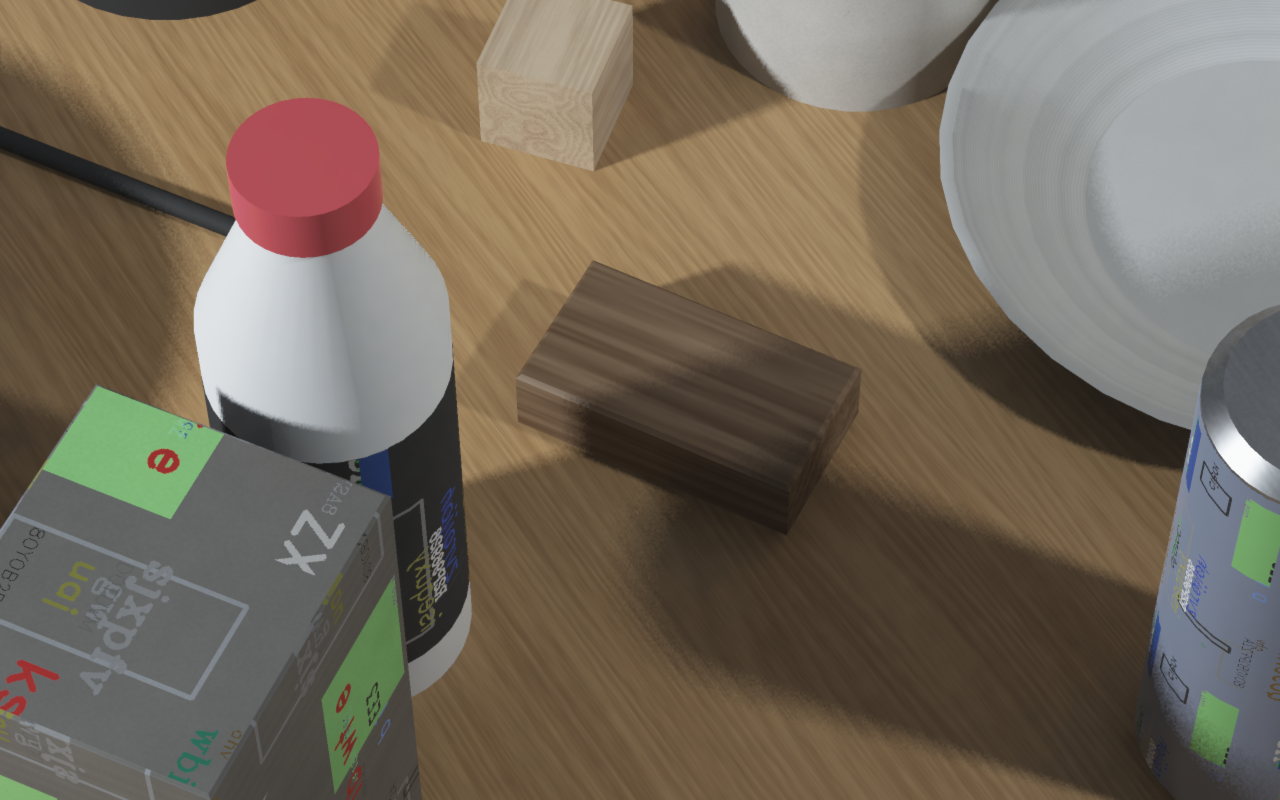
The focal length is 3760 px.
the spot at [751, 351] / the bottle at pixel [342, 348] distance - 16.1 cm
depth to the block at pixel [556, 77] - 92.6 cm
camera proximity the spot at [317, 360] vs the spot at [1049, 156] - The spot at [317, 360]
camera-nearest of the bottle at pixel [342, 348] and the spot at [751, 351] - The bottle at pixel [342, 348]
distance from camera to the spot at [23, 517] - 73.9 cm
